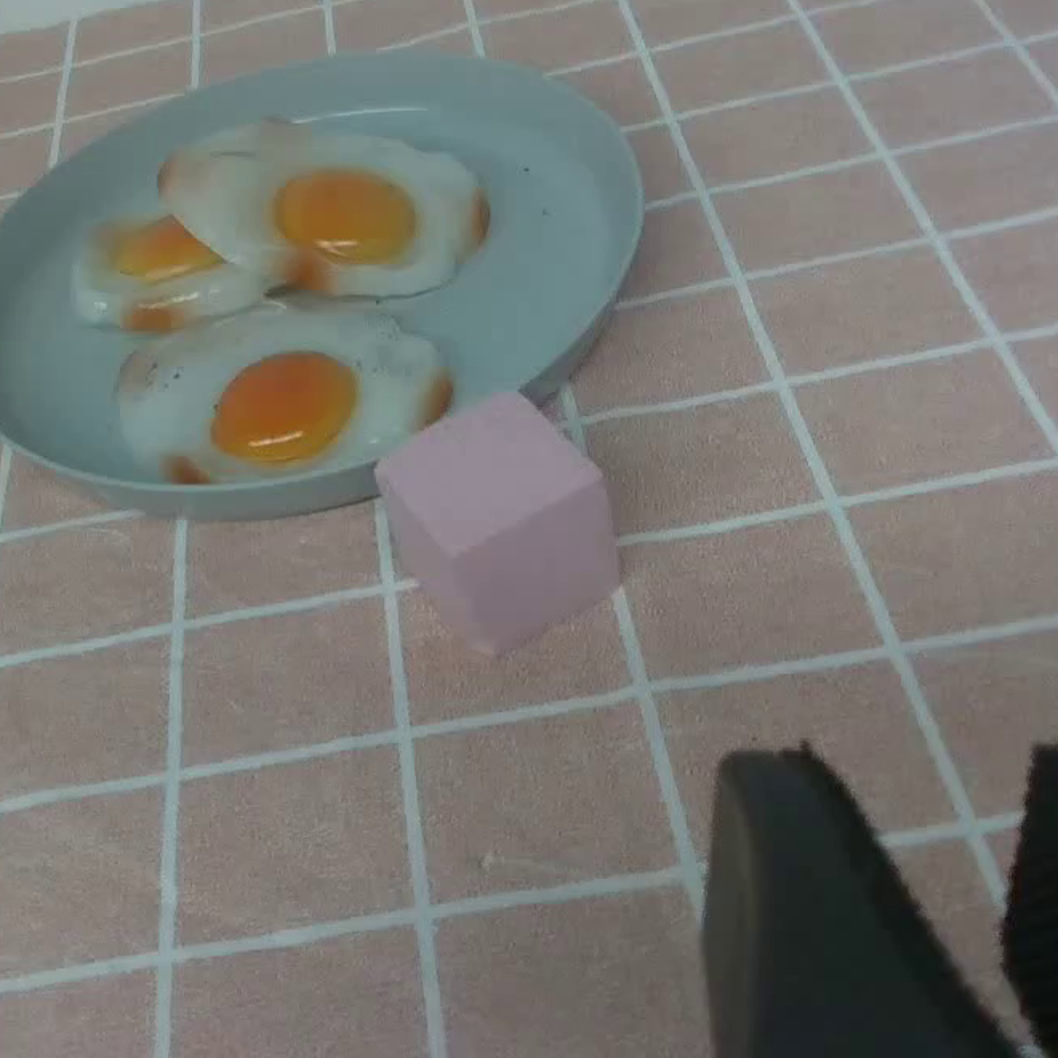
To push the egg near 280,391 aside, should the gripper travel along the left or right part of the frame? Answer: left
Is the right half of the image free of the egg near 280,391? Answer: yes
